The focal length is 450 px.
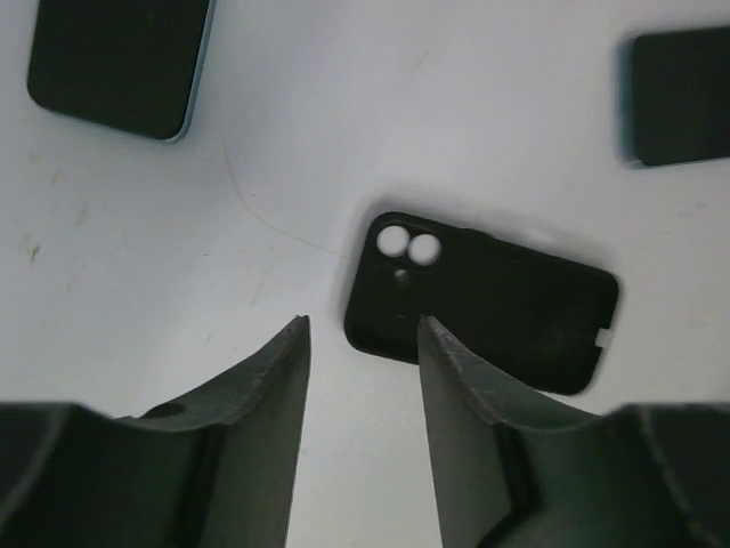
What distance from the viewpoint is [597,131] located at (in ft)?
0.809

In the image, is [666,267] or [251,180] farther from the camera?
[666,267]

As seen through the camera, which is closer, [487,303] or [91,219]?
[91,219]

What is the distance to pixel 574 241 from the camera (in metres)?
0.254

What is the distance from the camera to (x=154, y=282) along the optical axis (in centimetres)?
22.3

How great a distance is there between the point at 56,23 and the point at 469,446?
243mm

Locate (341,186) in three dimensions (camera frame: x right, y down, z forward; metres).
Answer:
(-0.014, -0.047, 0.230)

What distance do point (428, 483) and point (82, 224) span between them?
23.4cm

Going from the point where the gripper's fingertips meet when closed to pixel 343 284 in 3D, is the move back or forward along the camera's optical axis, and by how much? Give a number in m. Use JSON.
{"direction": "forward", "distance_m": 0.088}

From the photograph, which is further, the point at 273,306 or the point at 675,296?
the point at 675,296

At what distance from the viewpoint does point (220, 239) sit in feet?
0.738

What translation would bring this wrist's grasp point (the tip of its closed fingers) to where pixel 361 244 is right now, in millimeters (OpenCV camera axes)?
(-2, -35, 87)

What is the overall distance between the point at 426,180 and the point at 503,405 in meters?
0.175

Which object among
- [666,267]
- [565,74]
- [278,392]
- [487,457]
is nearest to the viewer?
[487,457]

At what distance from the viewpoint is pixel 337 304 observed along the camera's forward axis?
9.40 inches

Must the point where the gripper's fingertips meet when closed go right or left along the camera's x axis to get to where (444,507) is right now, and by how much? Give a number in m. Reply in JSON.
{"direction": "right", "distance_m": 0.018}

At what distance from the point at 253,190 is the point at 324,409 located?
4.87 inches

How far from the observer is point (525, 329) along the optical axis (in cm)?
25.4

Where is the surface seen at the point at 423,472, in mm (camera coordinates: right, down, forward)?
(32, 114, 262)

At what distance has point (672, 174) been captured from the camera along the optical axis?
0.844 ft

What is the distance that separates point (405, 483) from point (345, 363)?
0.083 meters

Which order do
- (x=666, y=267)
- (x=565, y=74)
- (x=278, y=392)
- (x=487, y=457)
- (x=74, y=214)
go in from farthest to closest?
(x=666, y=267) → (x=565, y=74) → (x=74, y=214) → (x=278, y=392) → (x=487, y=457)

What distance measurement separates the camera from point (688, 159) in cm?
25.0

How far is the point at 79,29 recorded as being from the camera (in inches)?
7.77

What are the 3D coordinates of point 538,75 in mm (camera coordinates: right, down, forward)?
(91, -108, 237)

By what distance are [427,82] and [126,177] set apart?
0.516ft

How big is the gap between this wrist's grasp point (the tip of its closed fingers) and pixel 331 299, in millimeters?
91
